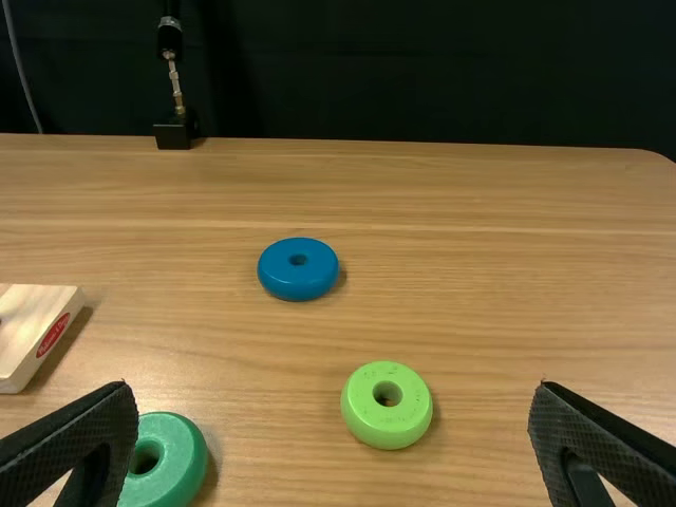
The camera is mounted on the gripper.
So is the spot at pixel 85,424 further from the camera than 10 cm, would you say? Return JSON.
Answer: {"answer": false}
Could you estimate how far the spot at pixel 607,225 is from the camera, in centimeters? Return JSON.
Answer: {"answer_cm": 43.1}
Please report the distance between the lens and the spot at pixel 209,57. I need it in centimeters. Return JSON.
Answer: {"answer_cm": 66.7}
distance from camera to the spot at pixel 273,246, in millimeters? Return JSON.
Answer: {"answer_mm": 356}
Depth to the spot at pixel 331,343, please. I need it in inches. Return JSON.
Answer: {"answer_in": 11.6}
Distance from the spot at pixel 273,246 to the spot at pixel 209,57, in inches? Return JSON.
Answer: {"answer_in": 18.5}
